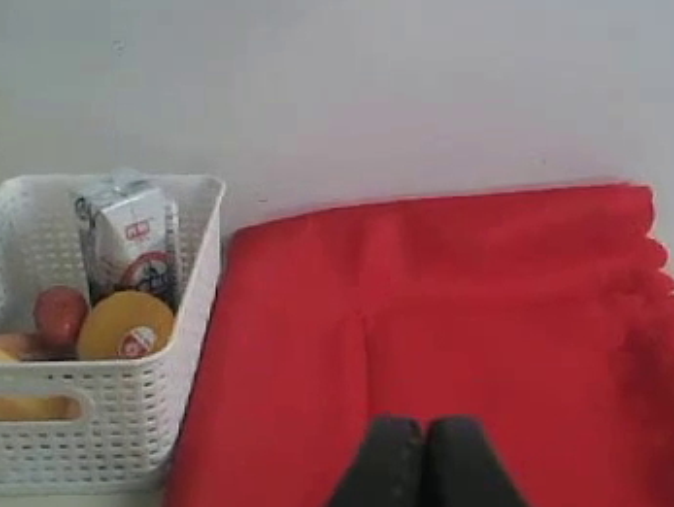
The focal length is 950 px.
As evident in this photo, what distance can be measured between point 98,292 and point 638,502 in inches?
13.94

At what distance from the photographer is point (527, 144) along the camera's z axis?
67.9 centimetres

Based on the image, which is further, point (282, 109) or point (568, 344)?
point (282, 109)

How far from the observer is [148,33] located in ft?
2.198

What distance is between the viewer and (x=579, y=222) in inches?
26.52

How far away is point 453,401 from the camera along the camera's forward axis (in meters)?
0.560

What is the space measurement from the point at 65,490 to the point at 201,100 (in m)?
0.291

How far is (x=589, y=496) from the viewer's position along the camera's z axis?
0.490 m

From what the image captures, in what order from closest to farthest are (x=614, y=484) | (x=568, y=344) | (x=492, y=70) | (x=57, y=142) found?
(x=614, y=484) < (x=568, y=344) < (x=492, y=70) < (x=57, y=142)

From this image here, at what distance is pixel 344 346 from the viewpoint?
60.8 centimetres

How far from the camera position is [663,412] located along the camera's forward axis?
1.758 feet

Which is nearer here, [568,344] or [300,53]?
[568,344]

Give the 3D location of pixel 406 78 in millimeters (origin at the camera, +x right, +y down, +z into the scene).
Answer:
(49, -122, 663)

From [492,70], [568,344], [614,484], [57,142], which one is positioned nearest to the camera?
[614,484]

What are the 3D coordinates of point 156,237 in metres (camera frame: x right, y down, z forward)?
(-0.114, -0.010, 0.620)

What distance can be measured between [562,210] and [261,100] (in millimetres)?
230

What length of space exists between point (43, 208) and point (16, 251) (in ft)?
0.109

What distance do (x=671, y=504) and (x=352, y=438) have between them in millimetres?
170

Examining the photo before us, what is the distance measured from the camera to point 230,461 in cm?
50.8

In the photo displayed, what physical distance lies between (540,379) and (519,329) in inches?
2.05

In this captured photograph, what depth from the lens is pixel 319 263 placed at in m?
0.672

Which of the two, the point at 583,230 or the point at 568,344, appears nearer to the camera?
the point at 568,344

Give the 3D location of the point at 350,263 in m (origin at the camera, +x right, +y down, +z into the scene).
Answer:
(0.010, 0.007, 0.672)
